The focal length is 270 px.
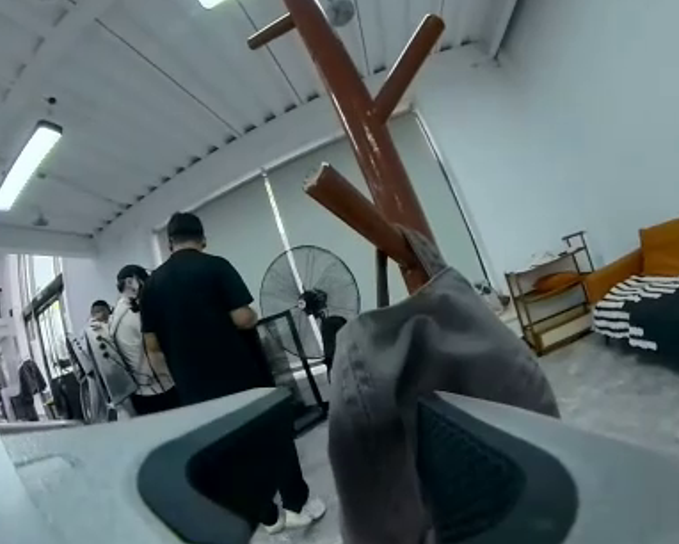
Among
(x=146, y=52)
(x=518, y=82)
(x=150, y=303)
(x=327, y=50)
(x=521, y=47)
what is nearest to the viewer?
(x=327, y=50)

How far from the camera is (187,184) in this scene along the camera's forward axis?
2833 mm

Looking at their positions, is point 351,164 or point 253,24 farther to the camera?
point 351,164

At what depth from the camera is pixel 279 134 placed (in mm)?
2566

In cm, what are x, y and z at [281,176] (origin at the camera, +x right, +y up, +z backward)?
(-63.4, 102.6, -279.2)

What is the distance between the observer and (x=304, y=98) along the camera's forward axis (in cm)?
236.8

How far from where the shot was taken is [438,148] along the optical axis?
2.282 metres

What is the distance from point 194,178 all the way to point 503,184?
10.644 ft

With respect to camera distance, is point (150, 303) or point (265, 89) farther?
point (265, 89)

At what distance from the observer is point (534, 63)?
165.4 cm

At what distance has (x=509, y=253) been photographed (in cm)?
213.6

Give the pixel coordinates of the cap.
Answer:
[415,416]

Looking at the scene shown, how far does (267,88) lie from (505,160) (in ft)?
7.435

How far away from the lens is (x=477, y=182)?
2181mm

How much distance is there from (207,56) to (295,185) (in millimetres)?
1475

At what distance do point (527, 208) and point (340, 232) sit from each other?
1.790m

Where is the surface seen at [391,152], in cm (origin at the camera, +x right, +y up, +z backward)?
(3.8, 8.9, -18.6)

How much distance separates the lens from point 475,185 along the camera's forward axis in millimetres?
2187
